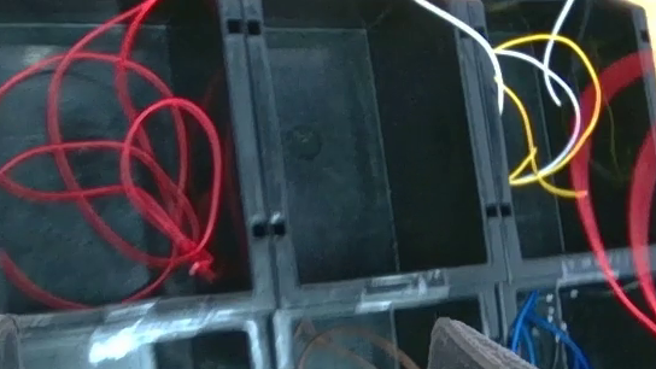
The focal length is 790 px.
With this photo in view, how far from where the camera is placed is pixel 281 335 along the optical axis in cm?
33.1

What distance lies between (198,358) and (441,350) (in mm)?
262

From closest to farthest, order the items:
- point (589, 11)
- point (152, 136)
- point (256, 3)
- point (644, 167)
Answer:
1. point (256, 3)
2. point (152, 136)
3. point (644, 167)
4. point (589, 11)

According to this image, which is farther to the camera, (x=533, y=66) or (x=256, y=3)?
(x=533, y=66)

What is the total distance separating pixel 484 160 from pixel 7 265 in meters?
0.23

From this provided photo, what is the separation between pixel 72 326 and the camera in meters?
0.29

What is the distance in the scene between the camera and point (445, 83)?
1.338ft

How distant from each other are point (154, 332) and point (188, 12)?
0.530 feet

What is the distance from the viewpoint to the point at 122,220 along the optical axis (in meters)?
0.38

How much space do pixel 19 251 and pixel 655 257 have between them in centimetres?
32.6

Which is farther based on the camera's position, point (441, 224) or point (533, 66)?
point (533, 66)

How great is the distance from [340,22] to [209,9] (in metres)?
0.12

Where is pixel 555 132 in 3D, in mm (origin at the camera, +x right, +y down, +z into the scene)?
(138, -31, 508)

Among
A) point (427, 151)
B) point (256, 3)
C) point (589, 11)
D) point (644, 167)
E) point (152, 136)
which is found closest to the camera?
point (256, 3)

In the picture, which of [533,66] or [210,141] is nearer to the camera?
[210,141]

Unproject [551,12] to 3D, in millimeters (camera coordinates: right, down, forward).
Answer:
(130, -101, 491)

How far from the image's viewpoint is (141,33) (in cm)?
40.3

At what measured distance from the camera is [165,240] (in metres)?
0.39

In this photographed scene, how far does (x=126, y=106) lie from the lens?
0.39m

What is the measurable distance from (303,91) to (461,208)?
0.11 meters

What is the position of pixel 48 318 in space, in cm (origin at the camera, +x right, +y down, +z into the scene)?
(-10.6, 5.1, 28.4)

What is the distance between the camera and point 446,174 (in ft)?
1.34

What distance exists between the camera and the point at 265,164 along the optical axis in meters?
0.34
